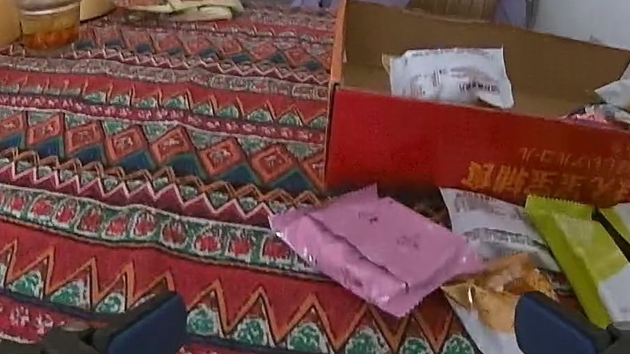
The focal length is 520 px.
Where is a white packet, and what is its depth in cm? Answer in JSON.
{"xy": [450, 75], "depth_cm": 30.0}
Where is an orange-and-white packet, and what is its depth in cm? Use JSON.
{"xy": [502, 304], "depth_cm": 23.4}
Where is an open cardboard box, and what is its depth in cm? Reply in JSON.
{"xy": [530, 152], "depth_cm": 30.9}
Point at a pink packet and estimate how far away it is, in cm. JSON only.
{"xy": [374, 246], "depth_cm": 25.1}
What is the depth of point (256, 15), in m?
0.638
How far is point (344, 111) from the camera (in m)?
0.295
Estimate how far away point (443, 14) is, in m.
1.256
